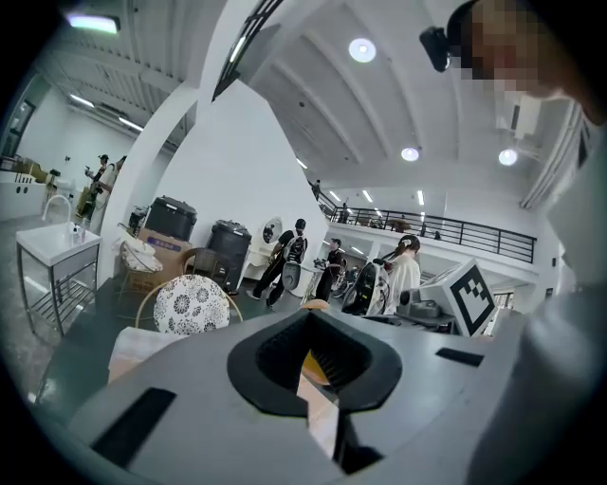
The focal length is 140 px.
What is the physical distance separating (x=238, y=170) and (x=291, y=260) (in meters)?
1.804

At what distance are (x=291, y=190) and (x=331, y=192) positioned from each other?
6.069 meters

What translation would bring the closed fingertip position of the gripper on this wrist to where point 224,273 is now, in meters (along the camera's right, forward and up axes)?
(-1.068, 1.595, -0.364)

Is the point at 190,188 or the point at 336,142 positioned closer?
the point at 190,188

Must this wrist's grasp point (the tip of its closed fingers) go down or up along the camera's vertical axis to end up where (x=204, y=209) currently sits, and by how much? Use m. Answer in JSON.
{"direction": "up", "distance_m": 0.556}

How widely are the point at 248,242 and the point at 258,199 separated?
3.322 ft

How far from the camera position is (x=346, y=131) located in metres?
4.788

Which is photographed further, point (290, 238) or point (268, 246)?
point (268, 246)

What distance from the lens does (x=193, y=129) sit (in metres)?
1.556

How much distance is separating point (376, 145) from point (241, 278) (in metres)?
6.573

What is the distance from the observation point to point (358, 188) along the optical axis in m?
6.975

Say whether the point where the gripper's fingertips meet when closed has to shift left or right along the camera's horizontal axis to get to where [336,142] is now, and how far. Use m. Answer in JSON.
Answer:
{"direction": "right", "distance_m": 1.318}

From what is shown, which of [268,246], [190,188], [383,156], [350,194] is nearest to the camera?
[190,188]

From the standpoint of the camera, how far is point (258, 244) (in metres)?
2.757

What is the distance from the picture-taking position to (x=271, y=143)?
2.498 meters

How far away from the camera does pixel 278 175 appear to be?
2.759 metres

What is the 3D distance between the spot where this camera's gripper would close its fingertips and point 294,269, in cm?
216.7

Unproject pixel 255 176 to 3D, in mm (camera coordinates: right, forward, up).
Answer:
(-924, 2446, 1203)

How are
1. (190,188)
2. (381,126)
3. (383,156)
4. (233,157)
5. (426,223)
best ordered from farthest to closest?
(383,156) > (426,223) > (381,126) > (233,157) > (190,188)

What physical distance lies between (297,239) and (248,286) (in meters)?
1.428

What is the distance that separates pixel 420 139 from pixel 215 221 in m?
6.502

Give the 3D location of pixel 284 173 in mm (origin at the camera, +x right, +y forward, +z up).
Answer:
(-453, 2840, 1429)

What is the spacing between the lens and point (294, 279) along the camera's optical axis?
2238 mm

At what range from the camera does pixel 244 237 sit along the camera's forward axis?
186.8 centimetres

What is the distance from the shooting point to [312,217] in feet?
12.106

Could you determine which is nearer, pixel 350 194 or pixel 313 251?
pixel 313 251

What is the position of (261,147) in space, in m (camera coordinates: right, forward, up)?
(-0.840, 2.375, 1.793)
